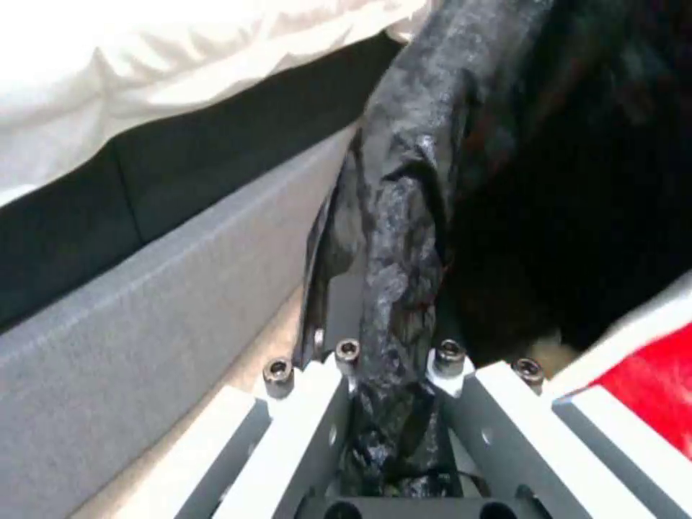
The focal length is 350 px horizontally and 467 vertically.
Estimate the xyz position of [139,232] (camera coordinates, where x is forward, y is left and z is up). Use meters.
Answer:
(0.401, 0.237, 0.026)

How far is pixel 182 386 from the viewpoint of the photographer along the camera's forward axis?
465mm

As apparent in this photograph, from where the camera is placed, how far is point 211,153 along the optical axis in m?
0.46

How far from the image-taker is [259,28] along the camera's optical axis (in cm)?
42.0

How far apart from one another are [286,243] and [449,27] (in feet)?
1.64

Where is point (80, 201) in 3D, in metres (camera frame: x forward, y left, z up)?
(0.339, 0.258, 0.044)

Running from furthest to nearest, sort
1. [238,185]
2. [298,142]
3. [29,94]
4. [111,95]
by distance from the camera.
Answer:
[298,142]
[238,185]
[111,95]
[29,94]

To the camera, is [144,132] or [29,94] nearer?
[29,94]

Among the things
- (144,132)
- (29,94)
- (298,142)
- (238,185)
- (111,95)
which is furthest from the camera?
(298,142)

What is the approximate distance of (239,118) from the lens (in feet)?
1.56

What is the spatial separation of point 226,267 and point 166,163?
0.13m

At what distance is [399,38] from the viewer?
29.52 inches

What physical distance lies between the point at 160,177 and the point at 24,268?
0.459 ft

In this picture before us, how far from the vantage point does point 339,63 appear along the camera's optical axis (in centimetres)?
63.3

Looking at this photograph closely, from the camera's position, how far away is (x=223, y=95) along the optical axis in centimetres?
41.6

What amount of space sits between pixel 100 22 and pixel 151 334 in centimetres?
24.9

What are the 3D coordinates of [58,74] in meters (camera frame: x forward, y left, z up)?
(0.269, 0.221, 0.108)

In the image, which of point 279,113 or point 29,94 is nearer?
point 29,94

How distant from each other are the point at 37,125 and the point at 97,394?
0.22 m

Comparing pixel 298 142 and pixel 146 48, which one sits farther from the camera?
pixel 298 142

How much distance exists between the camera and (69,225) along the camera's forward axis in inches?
13.25

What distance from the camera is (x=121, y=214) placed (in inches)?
14.81

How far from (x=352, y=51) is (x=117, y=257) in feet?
1.54
